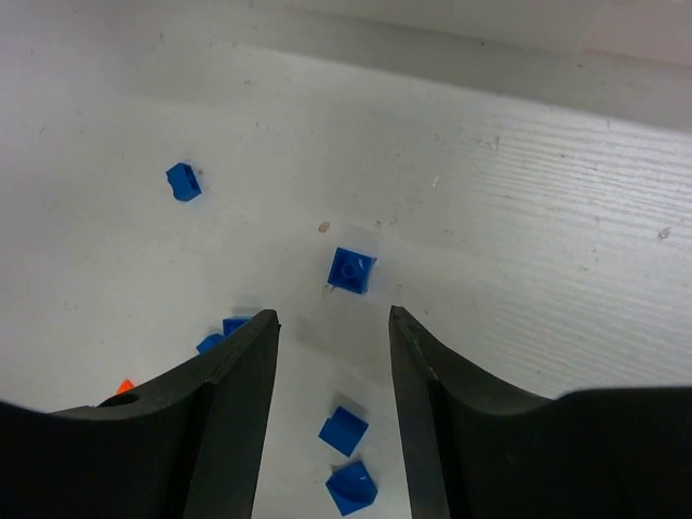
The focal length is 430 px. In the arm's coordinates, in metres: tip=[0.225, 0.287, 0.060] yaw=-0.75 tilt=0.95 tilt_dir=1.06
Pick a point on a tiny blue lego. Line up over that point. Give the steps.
Tiny blue lego: pixel (349, 273)
Where the gripper would land: (364, 309)
Gap right in the image ≈ -0.004 m
Gap up in the image ≈ 0.016 m
Image right, in the arm's axes = (cos(yaw), sin(yaw)) = (cos(-0.75), sin(-0.75)) = (0.732, -0.682)
Image up, in the arm's axes = (-sin(yaw), cos(yaw)) = (0.682, 0.732)
Move = gap right × image right + gap up × image up = -0.004 × (0.732, -0.682) + 0.016 × (0.682, 0.732) = (0.008, 0.014) m
Goal = tip + move = (0.225, 0.287) + (0.008, 0.014) = (0.233, 0.301) m
Length of the move = √(0.008² + 0.014²) = 0.016 m
Already lined up (within 0.02 m)? 0.016 < 0.02, so yes
